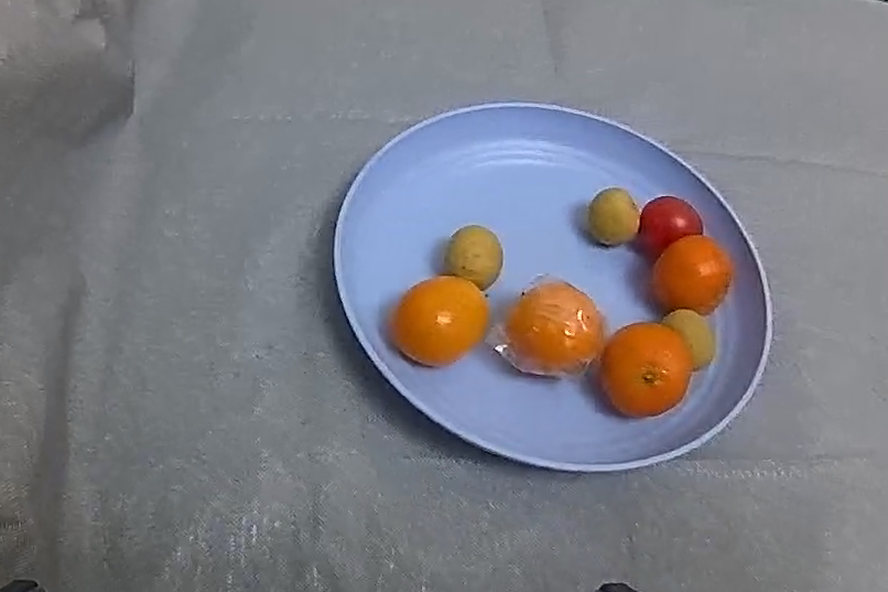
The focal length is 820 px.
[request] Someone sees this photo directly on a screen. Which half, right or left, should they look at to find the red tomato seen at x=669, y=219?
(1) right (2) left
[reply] (1)
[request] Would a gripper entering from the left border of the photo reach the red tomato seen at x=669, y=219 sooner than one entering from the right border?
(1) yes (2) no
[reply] (2)
